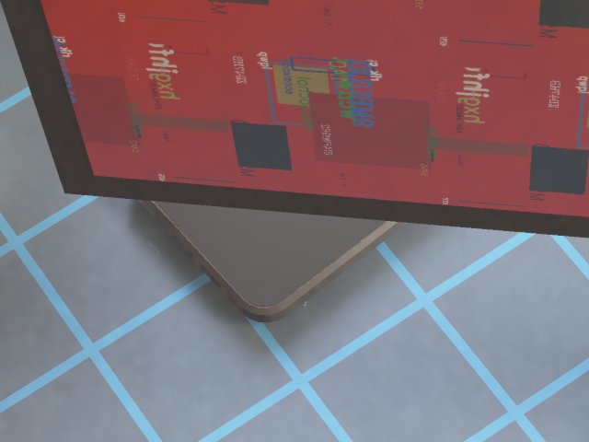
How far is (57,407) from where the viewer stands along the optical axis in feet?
2.028

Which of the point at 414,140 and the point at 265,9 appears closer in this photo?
the point at 265,9

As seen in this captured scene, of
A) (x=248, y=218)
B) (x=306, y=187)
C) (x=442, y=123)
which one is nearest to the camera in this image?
(x=442, y=123)

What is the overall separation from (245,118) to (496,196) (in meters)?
0.061

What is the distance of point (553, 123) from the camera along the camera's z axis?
44.4 centimetres

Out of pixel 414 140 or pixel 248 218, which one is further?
pixel 248 218

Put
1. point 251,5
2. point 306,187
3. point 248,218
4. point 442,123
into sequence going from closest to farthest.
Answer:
1. point 251,5
2. point 442,123
3. point 306,187
4. point 248,218

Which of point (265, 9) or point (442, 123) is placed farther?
point (442, 123)

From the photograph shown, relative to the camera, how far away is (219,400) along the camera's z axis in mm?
616

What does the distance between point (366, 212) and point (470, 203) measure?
2.6 cm

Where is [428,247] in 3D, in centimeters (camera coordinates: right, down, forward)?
(4.0, 0.8, 63.5)

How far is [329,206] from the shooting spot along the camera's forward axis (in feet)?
1.609

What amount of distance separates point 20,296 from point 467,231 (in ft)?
0.447

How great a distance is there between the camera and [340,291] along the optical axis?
63.0cm

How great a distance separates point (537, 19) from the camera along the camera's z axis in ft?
1.349

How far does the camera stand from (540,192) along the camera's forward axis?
0.471m

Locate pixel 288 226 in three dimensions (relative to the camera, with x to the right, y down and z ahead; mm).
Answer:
(-2, 2, 633)

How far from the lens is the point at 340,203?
48.9cm

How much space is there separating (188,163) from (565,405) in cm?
17.6

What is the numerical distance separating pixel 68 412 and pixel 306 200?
0.158 meters

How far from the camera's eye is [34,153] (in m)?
0.661

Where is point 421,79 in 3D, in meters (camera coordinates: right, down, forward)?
(0.026, -0.029, 0.436)

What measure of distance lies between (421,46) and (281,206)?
81 mm
